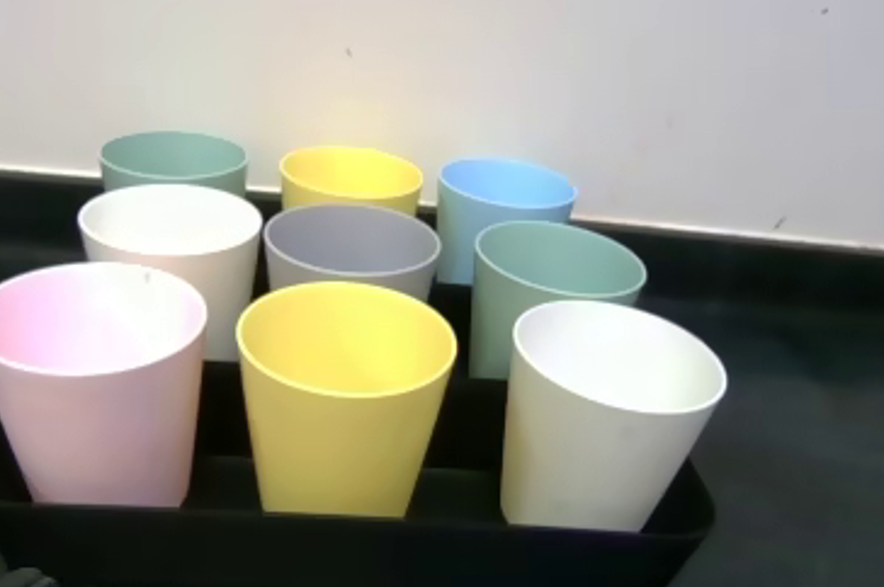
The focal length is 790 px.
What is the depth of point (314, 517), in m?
0.26
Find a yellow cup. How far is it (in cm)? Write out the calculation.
Position in the image: (346, 343)
Edge pixels: (346, 282), (346, 513)
Size in the image = 513 - 282 = 231 px
True size: about 9.0 cm
Depth = focal length * true size / size in the image = 790 * 9.0 / 231 = 30.8 cm
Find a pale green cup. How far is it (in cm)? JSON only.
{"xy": [550, 260], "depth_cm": 39.2}
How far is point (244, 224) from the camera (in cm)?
35.9
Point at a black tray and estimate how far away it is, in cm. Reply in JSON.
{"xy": [448, 551], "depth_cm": 27.9}
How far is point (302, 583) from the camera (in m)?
0.28
